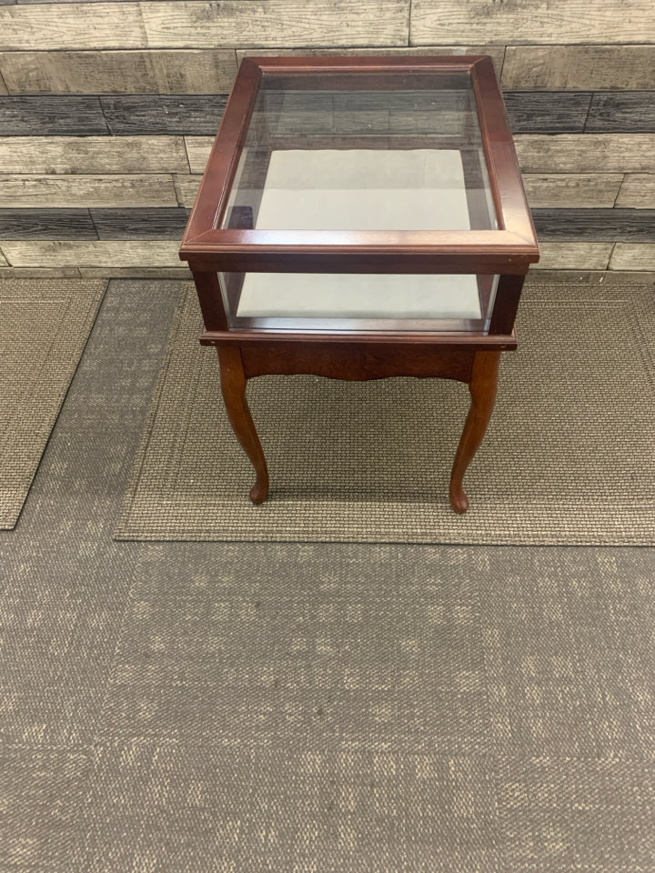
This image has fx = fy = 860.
From the camera, how far is the glass panel located at (358, 300) (meters)? Tell me briefly.
About 1.21 m.
Which one is less deep in the scene, the surface at (171, 710) or the surface at (129, 48)? Tell me briefly.
It looks like the surface at (171, 710) is nearer.
distance from the glass panel located at (358, 300) to the surface at (129, 48) (meters)? Tell me briefly.
Close to 0.71 m.
the depth at the surface at (145, 594) (meters)? Tell me briefly.
1.38 m, roughly.
How far from the camera would you say the surface at (328, 218) is (meters)? Tell me briefly.
About 1.21 m.
